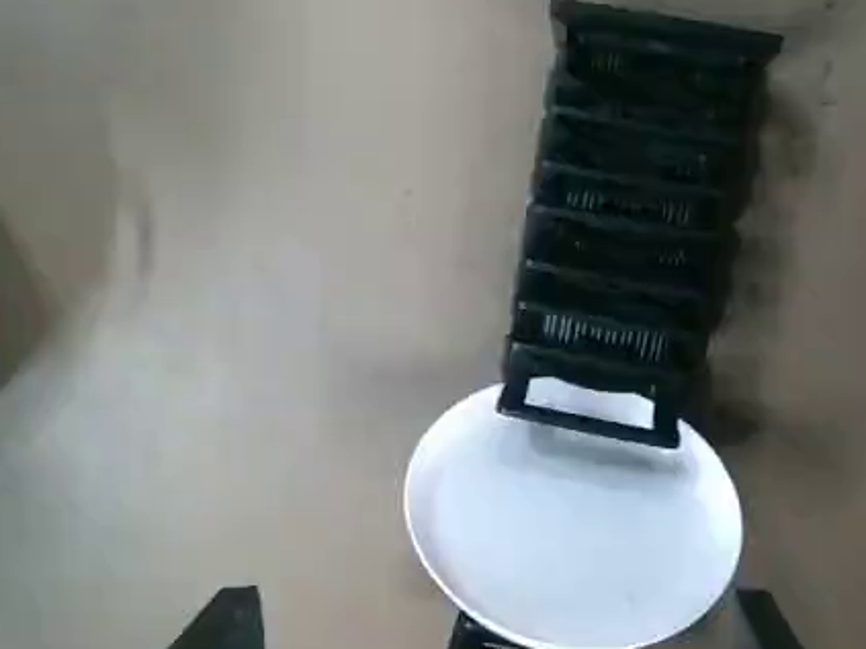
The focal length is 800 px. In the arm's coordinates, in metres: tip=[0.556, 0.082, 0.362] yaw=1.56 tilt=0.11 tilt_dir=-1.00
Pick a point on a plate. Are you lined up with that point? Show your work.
Plate: pixel (586, 545)
Where the gripper would land: (581, 318)
Gap right in the image ≈ 0.005 m
Gap up in the image ≈ -0.120 m
Image right, in the arm's axes = (cos(yaw), sin(yaw)) = (cos(1.56), sin(1.56)) = (0.011, 1.000)
Image up, in the arm's axes = (-sin(yaw), cos(yaw)) = (-1.000, 0.011)
Move = gap right * image right + gap up * image up = 0.005 * (0.011, 1.000) + (-0.120) * (-1.000, 0.011) = (0.120, 0.004) m
Goal = tip + move = (0.556, 0.082) + (0.120, 0.004) = (0.676, 0.086) m
Length of the move = sqrt(0.120^2 + 0.004^2) = 0.120 m
Lined up (within 0.02 m)? 0.120 >= 0.02, so no
